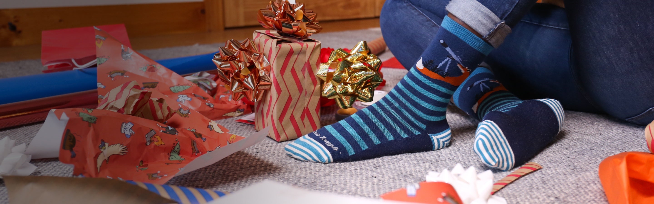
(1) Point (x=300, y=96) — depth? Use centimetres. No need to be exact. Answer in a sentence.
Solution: Point (x=300, y=96) lies at roughly 84 cm from the camera.
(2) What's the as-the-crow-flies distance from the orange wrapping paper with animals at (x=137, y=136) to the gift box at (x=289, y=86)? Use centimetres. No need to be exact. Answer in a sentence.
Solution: The real-world distance between the orange wrapping paper with animals at (x=137, y=136) and the gift box at (x=289, y=86) is approximately 24 cm.
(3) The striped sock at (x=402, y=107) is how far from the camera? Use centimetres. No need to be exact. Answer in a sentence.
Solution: The striped sock at (x=402, y=107) lies at roughly 79 cm from the camera.
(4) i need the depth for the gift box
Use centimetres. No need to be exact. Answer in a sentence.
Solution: The camera is separated from the gift box by 82 cm.
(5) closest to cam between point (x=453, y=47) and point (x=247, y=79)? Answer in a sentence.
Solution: Comparing how far point (x=453, y=47) and point (x=247, y=79) are from the camera, the nearer is point (x=453, y=47).
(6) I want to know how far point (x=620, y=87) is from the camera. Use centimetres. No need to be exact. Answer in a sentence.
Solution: Point (x=620, y=87) lies at roughly 80 cm from the camera.
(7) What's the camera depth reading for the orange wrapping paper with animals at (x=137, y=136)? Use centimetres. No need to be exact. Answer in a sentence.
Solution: The orange wrapping paper with animals at (x=137, y=136) has a depth from the camera of 72 cm.
